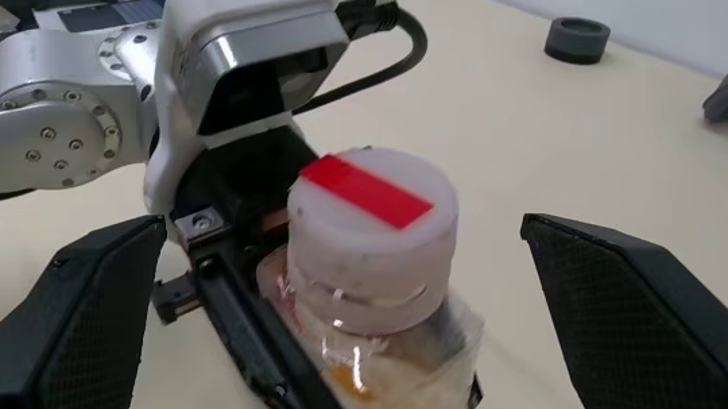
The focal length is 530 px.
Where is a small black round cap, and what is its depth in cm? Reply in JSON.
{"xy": [577, 39], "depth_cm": 62.1}
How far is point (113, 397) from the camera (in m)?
0.07
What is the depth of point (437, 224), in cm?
11.3
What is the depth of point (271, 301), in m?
0.15
